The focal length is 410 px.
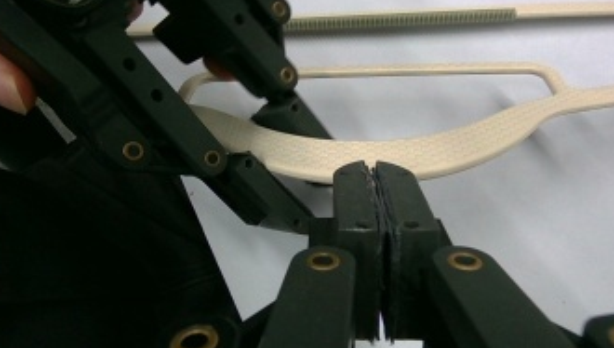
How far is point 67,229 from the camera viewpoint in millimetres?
253

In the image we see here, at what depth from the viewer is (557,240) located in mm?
148

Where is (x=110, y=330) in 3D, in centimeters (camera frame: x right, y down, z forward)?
(-10.1, 8.1, 21.6)

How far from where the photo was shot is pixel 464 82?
7.33 inches

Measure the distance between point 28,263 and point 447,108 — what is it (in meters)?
0.23

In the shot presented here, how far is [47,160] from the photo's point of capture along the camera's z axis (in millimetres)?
333

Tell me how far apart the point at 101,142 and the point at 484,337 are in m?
0.10

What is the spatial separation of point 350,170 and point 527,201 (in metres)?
0.10

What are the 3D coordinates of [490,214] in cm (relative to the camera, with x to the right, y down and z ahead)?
(7.3, 1.6, 15.6)

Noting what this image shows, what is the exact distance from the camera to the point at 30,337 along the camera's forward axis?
19.4 centimetres

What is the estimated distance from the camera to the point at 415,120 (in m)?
0.18

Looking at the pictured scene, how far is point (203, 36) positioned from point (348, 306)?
112 millimetres

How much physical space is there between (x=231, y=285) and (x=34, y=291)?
0.390ft

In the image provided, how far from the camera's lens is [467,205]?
0.520 feet

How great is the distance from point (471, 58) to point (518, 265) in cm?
10.2

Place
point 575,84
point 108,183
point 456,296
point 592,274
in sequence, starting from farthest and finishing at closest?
point 108,183 → point 575,84 → point 592,274 → point 456,296

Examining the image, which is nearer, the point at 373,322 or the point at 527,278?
the point at 373,322

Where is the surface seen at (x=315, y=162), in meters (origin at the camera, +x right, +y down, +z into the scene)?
(0.003, -0.003, 0.111)

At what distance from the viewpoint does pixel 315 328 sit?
0.06 meters

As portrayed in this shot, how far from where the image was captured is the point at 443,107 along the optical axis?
18.2 cm

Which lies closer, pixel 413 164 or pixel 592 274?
pixel 413 164

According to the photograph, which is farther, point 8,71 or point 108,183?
point 108,183

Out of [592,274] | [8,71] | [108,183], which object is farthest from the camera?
[108,183]
